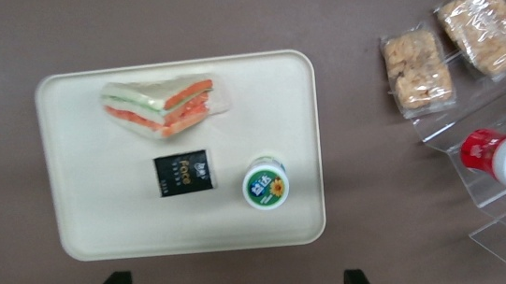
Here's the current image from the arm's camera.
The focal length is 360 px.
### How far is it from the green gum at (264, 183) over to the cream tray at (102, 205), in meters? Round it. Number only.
0.25

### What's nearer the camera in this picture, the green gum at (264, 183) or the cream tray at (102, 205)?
green gum

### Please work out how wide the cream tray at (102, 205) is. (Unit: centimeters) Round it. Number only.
27

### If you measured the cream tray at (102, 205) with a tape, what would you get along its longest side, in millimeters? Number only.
385

